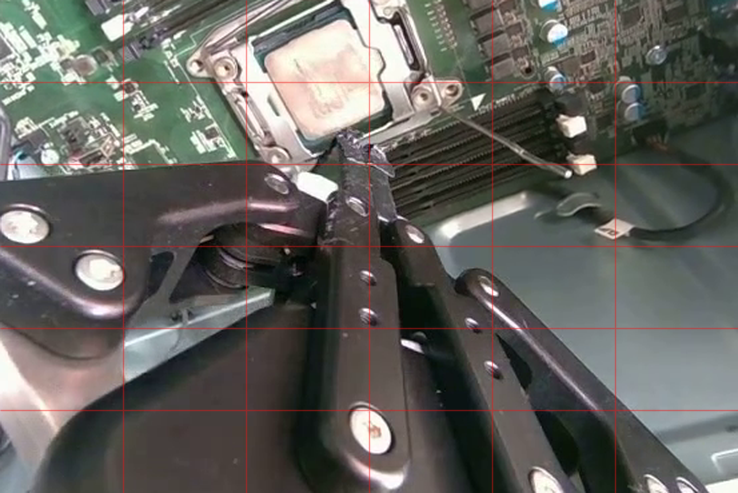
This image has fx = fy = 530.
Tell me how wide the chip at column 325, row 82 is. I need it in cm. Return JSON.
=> {"answer_cm": 4.4}
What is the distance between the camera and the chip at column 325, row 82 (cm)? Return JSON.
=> {"answer_cm": 21.9}
